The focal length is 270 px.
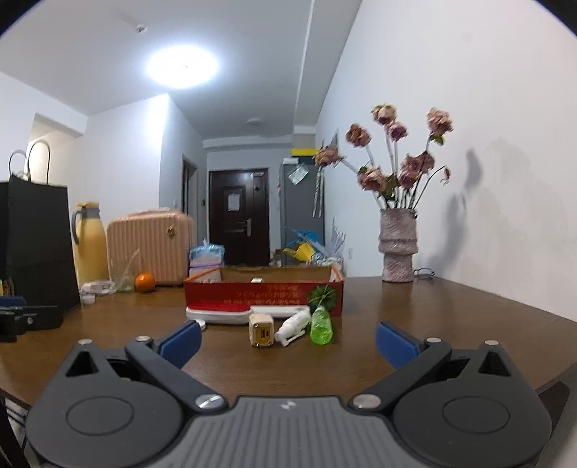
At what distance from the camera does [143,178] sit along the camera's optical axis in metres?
2.720

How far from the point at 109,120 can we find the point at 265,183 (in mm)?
3101

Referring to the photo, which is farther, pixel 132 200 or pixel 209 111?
pixel 209 111

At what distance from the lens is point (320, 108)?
3.153 m

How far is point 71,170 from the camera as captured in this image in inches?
103.33

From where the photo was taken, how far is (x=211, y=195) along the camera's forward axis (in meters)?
4.957

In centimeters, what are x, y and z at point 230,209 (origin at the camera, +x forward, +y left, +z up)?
(500.5, 115.3, 96.4)

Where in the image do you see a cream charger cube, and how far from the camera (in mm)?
[260, 329], 374 mm

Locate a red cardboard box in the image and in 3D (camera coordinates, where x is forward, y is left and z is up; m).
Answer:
(263, 293), at (0.512, 0.051, -0.066)

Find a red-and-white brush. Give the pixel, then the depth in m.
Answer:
(218,313), 0.461 m

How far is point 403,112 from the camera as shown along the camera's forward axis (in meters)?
1.033

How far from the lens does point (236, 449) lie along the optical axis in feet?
0.134

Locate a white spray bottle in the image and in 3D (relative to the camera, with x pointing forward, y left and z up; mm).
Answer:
[294,326], at (404, -6, -102)

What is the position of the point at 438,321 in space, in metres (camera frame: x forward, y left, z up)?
(0.438, -0.277, -0.115)

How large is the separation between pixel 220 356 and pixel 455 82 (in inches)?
39.43

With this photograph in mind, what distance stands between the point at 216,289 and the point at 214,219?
4746 millimetres

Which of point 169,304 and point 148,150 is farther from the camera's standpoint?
point 148,150

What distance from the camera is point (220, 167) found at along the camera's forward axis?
16.027ft

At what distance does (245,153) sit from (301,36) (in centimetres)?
320.8

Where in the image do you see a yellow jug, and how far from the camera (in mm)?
[88, 245], 746 mm

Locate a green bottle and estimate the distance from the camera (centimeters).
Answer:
(321, 326), 37.9 centimeters

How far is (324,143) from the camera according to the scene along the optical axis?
3074 mm

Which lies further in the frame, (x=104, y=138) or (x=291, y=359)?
(x=104, y=138)
